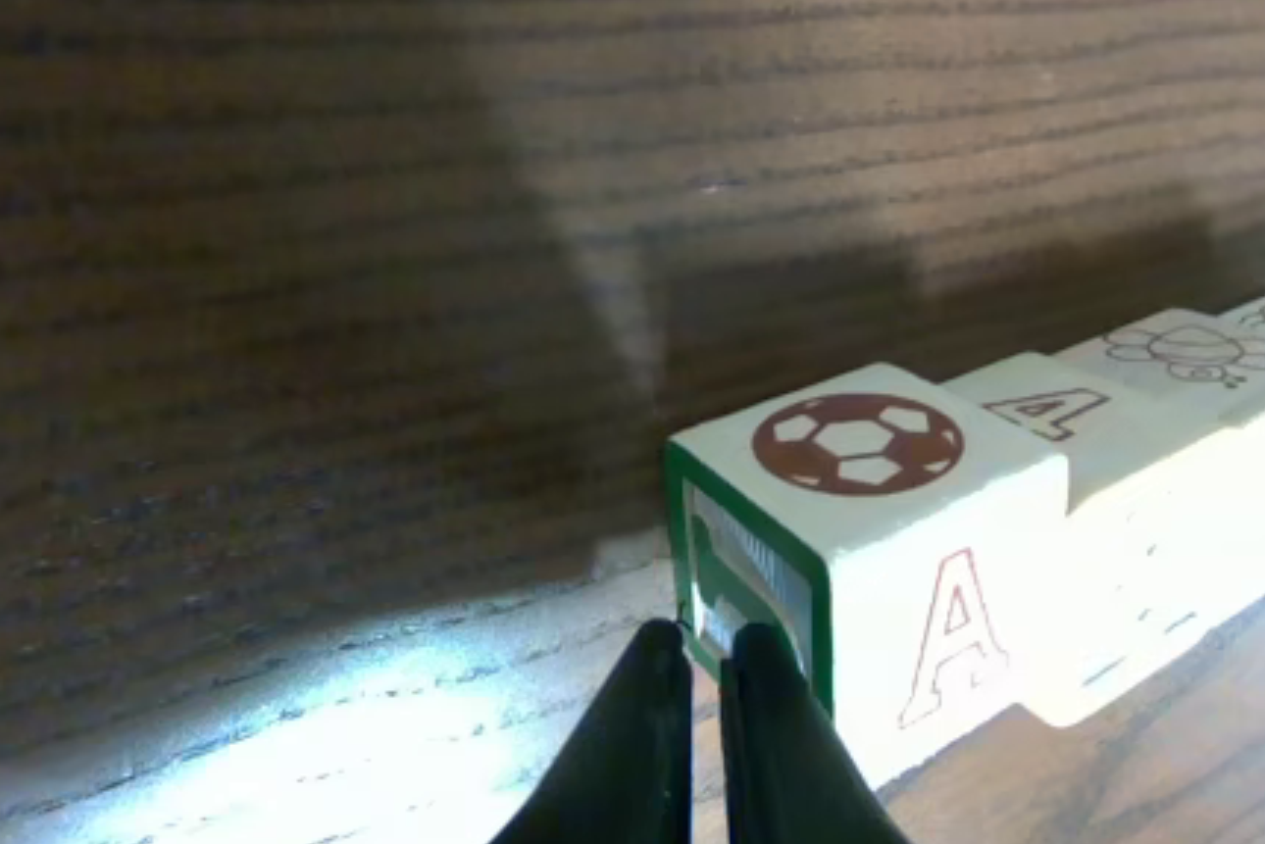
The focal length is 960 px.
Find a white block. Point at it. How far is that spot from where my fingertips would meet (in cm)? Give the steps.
Where the fingertips would meet: at (699, 671), depth ≈ 9.5 cm
White block: at (866, 504), depth ≈ 8.9 cm
Ahead = object depth - fingertip depth = 8.9 - 9.5 = -0.6 cm
Right of the fingertips ≈ 1.5 cm
Down from the fingertips ≈ -1.8 cm
Straight-line distance = √(ahead² + right² + down²) = √((-0.6)² + 1.5² + (-1.8)²) = 2.4 cm
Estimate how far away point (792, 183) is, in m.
0.107
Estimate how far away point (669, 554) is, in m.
0.111
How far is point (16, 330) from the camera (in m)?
0.072
